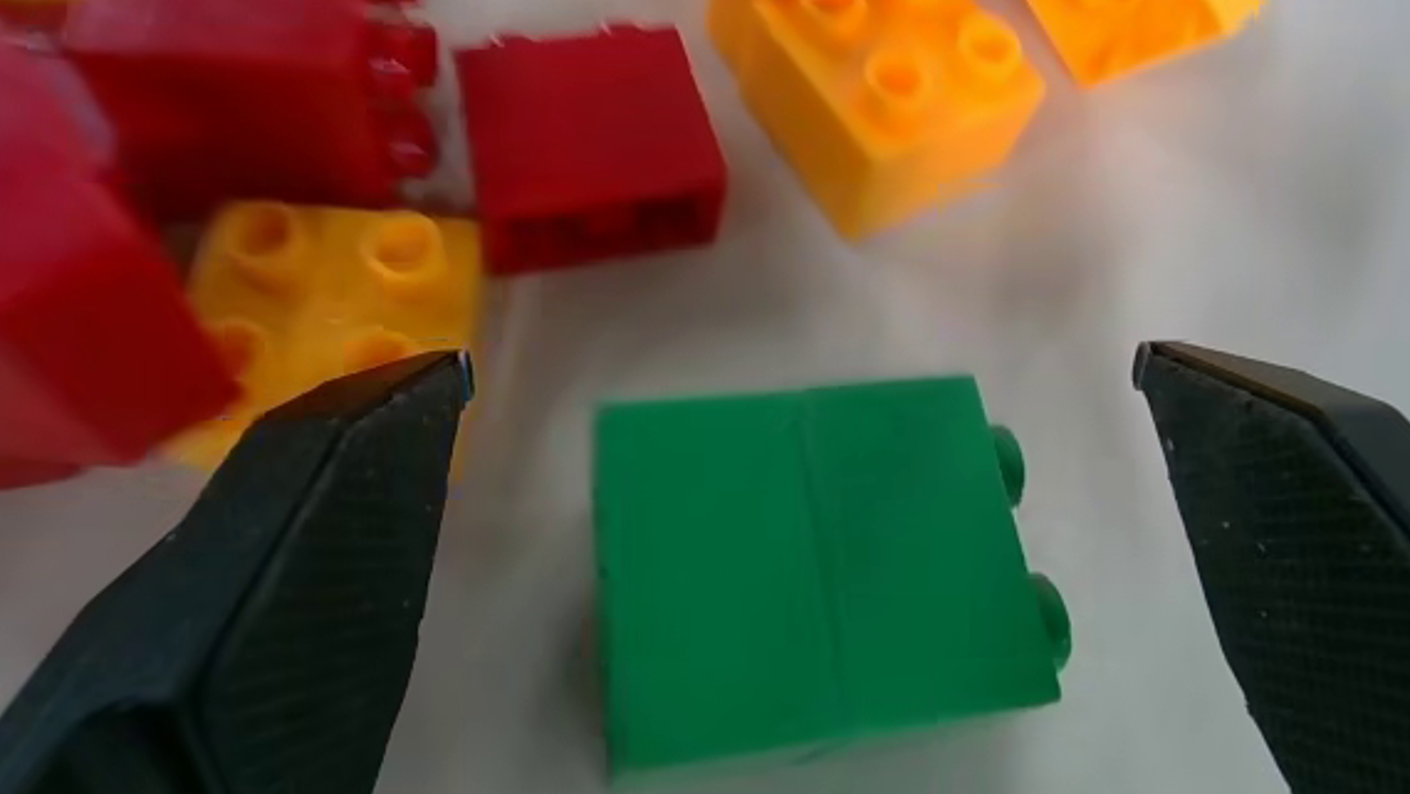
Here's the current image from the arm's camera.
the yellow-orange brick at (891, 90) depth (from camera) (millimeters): 133
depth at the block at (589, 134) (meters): 0.128
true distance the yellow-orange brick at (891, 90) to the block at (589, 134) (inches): 1.6
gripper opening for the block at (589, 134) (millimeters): 31
